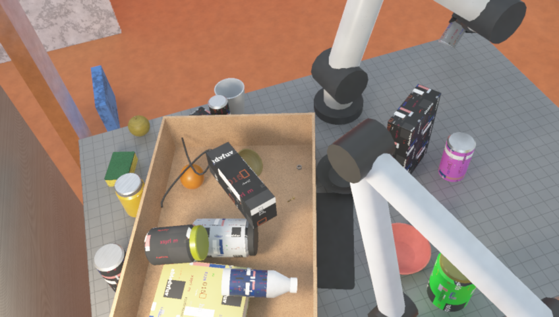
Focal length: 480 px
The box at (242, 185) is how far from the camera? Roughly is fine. approximately 1.06 m
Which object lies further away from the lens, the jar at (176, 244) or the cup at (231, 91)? the cup
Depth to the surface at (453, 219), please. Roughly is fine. approximately 0.64 m
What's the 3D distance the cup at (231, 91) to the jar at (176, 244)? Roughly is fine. approximately 0.56 m
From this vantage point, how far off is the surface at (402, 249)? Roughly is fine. approximately 1.10 m
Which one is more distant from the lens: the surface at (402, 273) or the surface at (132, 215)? the surface at (132, 215)
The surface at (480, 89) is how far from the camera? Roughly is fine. approximately 1.42 m
